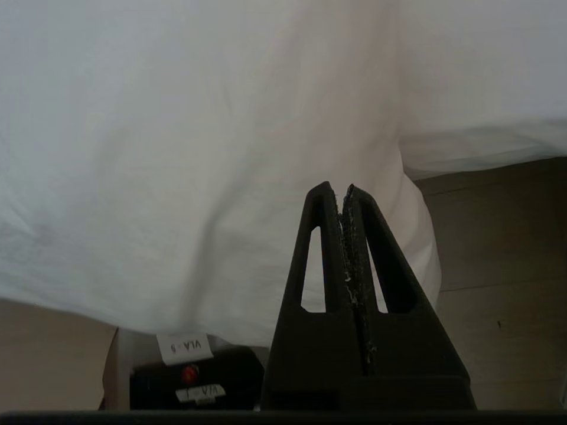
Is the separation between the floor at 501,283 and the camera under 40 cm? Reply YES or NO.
NO
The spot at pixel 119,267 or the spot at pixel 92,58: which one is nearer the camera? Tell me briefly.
Pretty sure it's the spot at pixel 92,58.
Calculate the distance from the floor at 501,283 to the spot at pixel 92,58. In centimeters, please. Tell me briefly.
That's roughly 74 cm.
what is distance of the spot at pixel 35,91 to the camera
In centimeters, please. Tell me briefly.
I'd say 24 cm.
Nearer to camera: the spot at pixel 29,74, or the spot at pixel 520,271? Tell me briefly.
Pretty sure it's the spot at pixel 29,74.
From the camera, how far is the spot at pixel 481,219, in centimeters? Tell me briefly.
The camera is 71 cm from the spot at pixel 481,219.
